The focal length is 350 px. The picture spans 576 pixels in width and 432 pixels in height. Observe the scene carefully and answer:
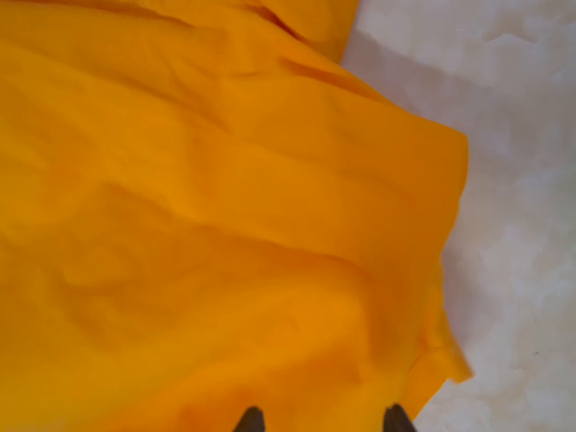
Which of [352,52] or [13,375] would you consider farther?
[13,375]

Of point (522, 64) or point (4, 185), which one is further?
point (4, 185)

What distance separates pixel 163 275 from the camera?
20.4 cm

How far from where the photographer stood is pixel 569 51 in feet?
0.588

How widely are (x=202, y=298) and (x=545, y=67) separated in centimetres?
22.2

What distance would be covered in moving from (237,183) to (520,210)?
6.38 inches

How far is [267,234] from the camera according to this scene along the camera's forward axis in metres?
0.197

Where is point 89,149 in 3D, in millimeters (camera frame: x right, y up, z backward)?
(-104, 33, -200)

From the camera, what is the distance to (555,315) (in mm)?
199

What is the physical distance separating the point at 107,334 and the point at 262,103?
0.146m

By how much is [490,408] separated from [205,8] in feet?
0.897

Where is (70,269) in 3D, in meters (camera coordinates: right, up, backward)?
(-0.122, -0.029, -0.213)

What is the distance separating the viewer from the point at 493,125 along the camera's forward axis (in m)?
0.189

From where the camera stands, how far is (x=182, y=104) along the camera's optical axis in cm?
18.9

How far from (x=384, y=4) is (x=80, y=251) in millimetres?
210

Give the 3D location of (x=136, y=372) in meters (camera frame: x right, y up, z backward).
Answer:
(-0.083, -0.083, -0.205)

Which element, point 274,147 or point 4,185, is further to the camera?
point 4,185

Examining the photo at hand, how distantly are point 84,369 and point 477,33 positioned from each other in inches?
10.85

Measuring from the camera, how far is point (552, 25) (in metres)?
0.178

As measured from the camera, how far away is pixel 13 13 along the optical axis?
0.192m

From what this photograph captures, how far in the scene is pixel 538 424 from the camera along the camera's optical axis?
21.0 cm
